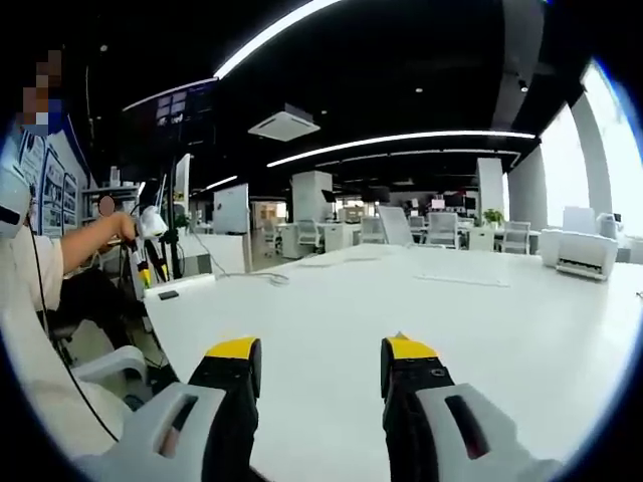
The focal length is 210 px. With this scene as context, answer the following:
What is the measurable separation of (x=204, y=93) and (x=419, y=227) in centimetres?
517.7

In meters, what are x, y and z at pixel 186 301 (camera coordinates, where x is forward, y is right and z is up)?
(0.385, -0.295, -0.127)

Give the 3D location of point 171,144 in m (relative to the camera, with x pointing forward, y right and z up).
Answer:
(0.697, -0.670, 0.449)

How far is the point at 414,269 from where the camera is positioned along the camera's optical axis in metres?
0.64

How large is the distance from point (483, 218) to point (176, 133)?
13.098 feet

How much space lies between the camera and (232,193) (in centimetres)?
251.9

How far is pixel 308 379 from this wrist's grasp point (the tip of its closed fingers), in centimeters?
11.5

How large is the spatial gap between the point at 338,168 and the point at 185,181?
341.9 centimetres

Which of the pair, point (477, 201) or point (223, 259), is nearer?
point (223, 259)

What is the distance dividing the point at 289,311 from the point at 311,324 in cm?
6.5

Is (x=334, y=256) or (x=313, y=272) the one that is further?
(x=334, y=256)

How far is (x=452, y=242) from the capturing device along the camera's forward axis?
8.519ft

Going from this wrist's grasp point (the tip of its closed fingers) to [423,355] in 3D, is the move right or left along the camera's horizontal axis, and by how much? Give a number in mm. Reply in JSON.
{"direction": "right", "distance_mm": 36}

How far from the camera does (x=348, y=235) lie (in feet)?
12.75

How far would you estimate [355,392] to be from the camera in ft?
0.56

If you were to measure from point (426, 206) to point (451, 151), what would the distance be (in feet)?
5.13

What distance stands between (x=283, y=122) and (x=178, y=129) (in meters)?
2.60

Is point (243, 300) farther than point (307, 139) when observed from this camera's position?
No

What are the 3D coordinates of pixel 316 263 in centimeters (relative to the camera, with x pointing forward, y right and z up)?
(77.1, -1.4, -7.1)

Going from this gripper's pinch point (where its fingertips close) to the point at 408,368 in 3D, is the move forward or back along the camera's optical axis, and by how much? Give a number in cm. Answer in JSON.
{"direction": "back", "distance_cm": 5.5}

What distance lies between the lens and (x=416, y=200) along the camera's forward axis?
4.53 m

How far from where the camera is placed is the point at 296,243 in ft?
14.51

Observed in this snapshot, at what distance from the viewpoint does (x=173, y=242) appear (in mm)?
856

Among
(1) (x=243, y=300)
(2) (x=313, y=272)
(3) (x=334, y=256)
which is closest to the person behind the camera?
(1) (x=243, y=300)

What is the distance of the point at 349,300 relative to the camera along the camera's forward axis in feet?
1.38

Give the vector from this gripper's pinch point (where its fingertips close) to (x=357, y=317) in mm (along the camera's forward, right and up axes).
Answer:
(214, 50, -70)

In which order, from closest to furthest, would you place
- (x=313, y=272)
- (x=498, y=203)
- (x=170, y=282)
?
1. (x=170, y=282)
2. (x=313, y=272)
3. (x=498, y=203)
